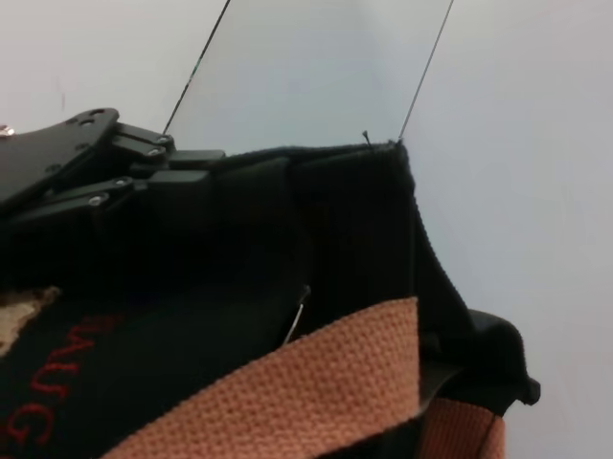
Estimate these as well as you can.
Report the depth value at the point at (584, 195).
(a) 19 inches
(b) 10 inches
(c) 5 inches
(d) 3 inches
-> a
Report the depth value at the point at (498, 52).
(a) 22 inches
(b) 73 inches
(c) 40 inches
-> a
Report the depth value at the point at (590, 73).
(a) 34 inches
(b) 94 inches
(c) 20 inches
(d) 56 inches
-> c
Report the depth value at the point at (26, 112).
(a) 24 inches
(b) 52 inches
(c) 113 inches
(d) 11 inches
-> a
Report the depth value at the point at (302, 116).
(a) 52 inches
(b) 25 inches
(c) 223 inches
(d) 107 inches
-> b
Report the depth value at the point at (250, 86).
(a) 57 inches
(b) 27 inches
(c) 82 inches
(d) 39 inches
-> b
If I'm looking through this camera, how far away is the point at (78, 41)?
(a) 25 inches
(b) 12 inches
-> a
